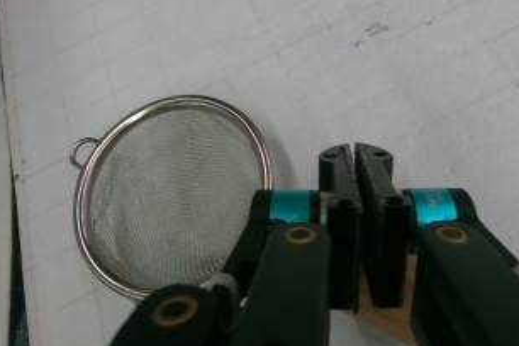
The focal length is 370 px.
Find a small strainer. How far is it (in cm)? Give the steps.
Pixel: (175, 168)
Edge pixels: (75, 219), (270, 168)
Size in the image = √((270 − 75)² + (219 − 168)²) = 202 px
Physical size ≈ 7.2 cm
Depth = focal length × physical size / size in the image = 370 × 7.2 / 202 = 13.2 cm
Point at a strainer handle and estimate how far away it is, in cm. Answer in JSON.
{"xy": [85, 141], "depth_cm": 15.3}
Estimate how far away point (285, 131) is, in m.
0.138
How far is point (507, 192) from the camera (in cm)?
11.5
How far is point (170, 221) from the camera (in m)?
0.132
